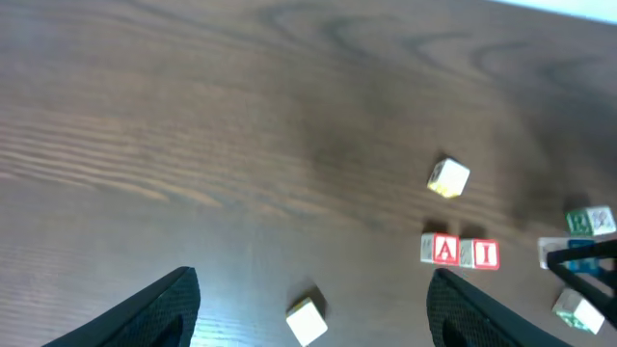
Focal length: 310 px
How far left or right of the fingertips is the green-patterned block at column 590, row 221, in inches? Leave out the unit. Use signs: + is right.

+12.6

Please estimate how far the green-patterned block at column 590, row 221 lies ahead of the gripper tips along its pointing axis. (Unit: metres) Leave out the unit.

0.224

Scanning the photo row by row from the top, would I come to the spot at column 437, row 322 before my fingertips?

no

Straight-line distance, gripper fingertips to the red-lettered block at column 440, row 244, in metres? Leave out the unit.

0.276

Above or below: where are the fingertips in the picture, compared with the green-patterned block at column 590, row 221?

below

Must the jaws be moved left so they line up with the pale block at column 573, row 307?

no

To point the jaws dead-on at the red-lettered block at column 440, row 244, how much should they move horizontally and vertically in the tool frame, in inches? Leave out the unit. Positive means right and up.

+5.4, -5.5

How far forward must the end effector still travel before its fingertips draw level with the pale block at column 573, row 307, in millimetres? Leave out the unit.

168

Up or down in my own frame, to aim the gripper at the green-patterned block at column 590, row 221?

down

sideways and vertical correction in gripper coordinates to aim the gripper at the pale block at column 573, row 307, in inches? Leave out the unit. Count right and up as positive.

+11.2, -8.1

